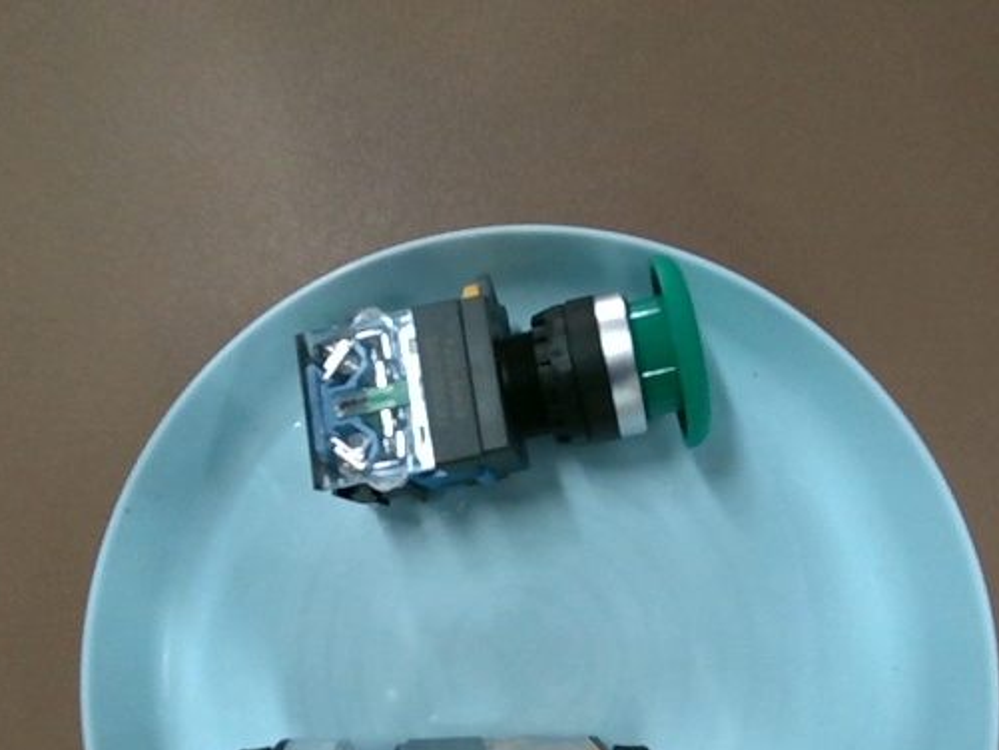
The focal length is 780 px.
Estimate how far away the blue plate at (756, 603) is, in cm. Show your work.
Actual size ≈ 17.7 cm
Opposite edges: (113, 517), (984, 583)
Size in pixels = √((984 - 113)² + (583 - 517)²) = 873 px
Distance from the camera = focal length × actual size / size in pixels = 780 × 17.7 / 873 = 15.8 cm
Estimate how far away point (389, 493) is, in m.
0.161
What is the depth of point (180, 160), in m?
0.194
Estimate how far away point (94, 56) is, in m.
0.200
